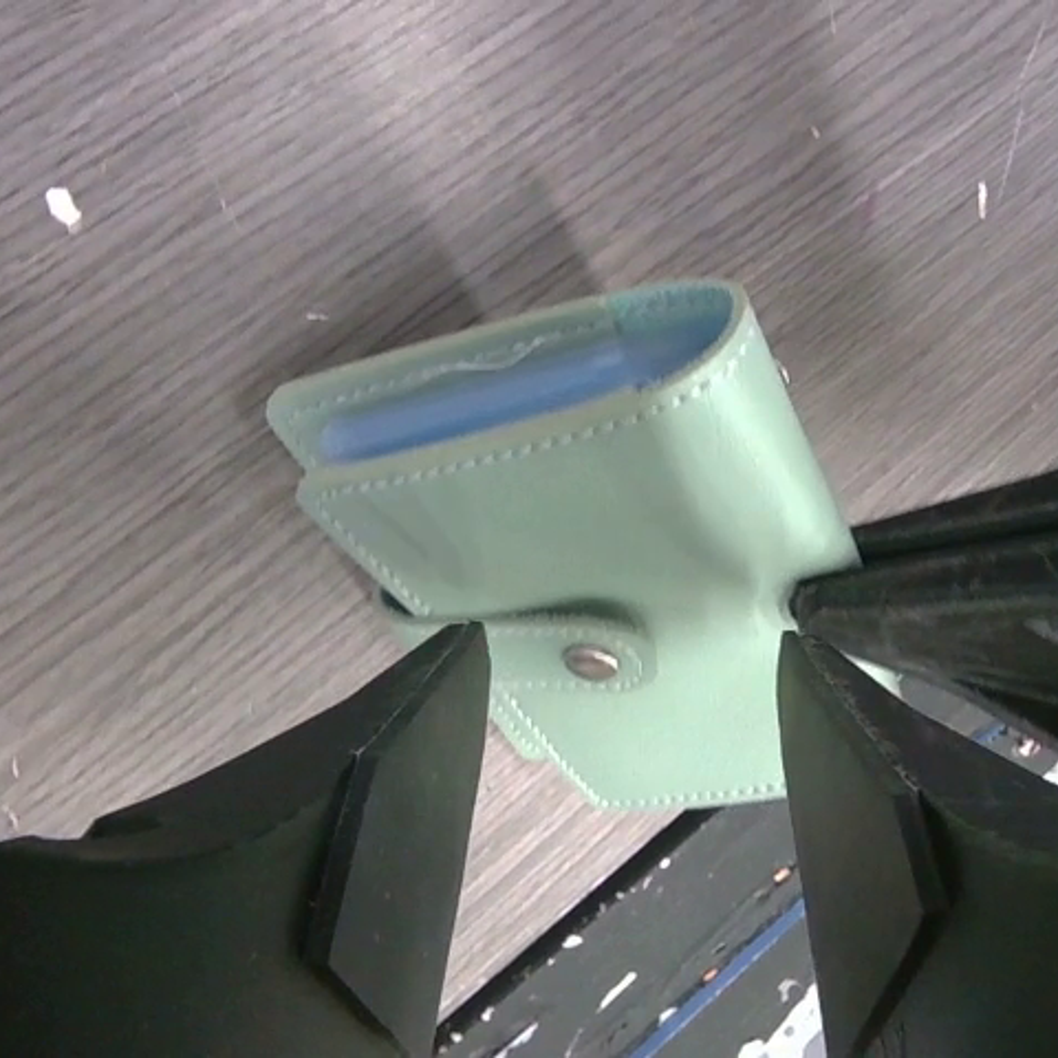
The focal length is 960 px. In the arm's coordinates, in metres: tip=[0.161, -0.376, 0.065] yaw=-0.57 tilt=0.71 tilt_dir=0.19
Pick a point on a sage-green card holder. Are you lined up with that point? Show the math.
Sage-green card holder: at (565, 483)
Where the gripper would land if lowered straight down: (599, 627)
Offset right in the image ≈ -0.009 m
Offset up in the image ≈ 0.029 m
Image right, in the arm's axes = (cos(yaw), sin(yaw)) = (cos(-0.57), sin(-0.57)) = (0.842, -0.540)
Image up, in the arm's axes = (-sin(yaw), cos(yaw)) = (0.540, 0.842)
Move = offset right × image right + offset up × image up = -0.009 × (0.842, -0.540) + 0.029 × (0.540, 0.842) = (0.008, 0.029) m
Target = tip + move = (0.161, -0.376) + (0.008, 0.029) = (0.169, -0.347) m
Length of the move = √(0.008² + 0.029²) = 0.030 m
Lined up (within 0.02 m)? 0.030 ≥ 0.02, so no
